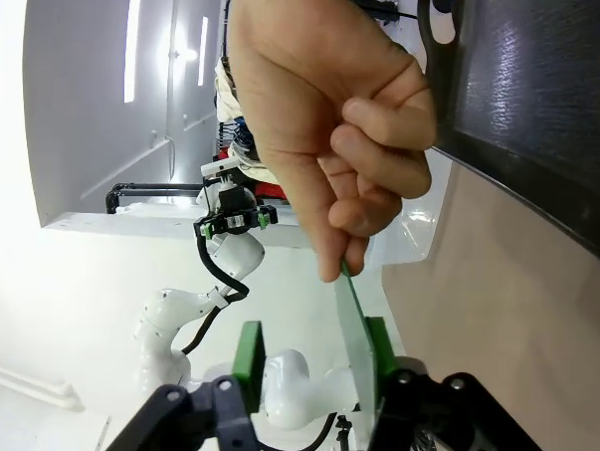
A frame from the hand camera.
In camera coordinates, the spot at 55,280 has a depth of 192.7 cm.
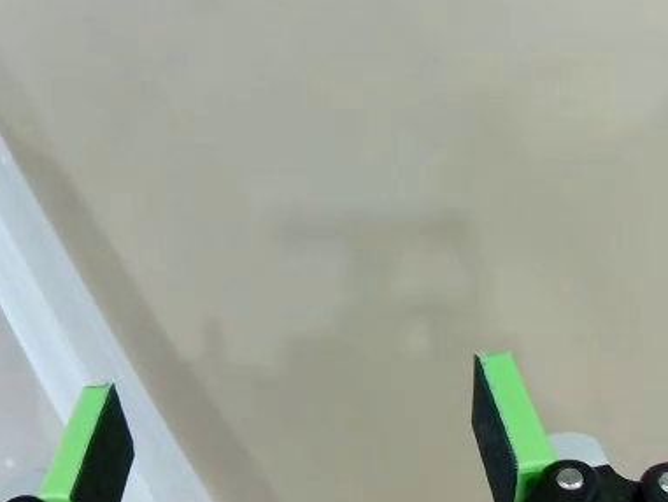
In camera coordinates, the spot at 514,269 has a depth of 26.9 cm.
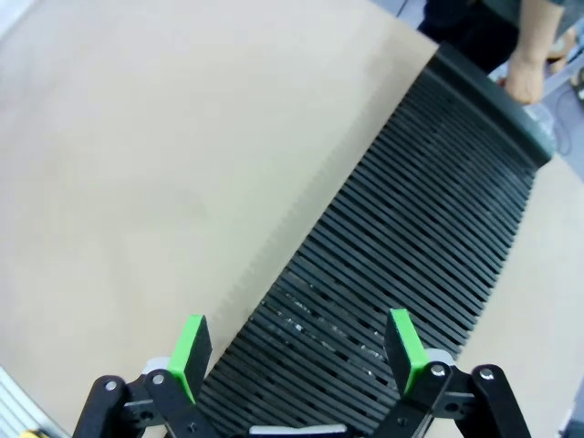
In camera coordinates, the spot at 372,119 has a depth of 31.5 cm.
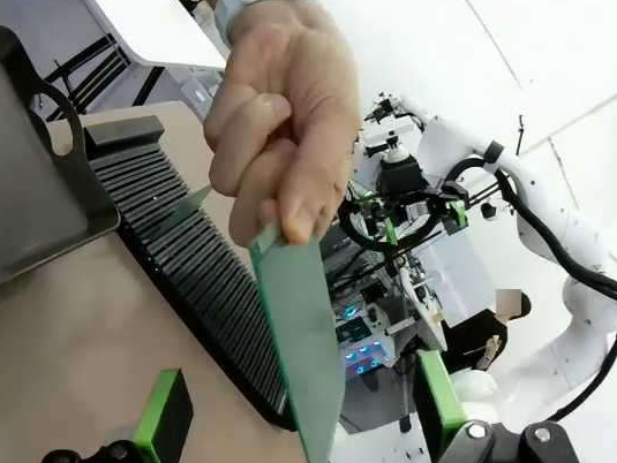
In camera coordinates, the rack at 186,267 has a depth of 52.7 cm.
